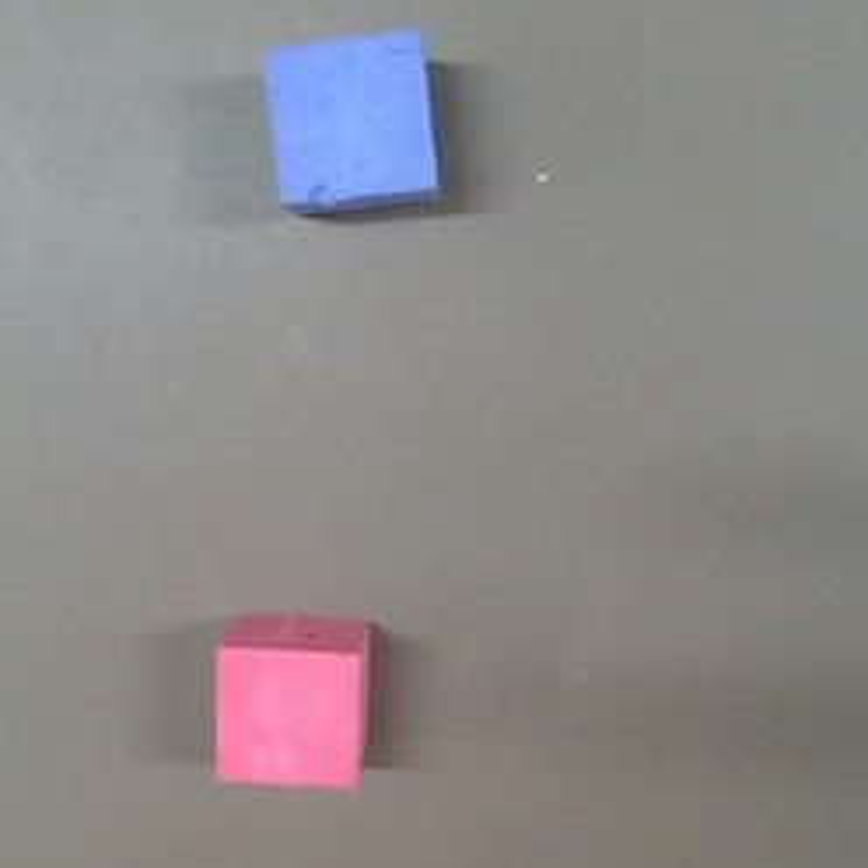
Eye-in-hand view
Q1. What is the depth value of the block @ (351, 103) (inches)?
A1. 20.2

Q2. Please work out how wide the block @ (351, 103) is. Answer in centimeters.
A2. 6.0

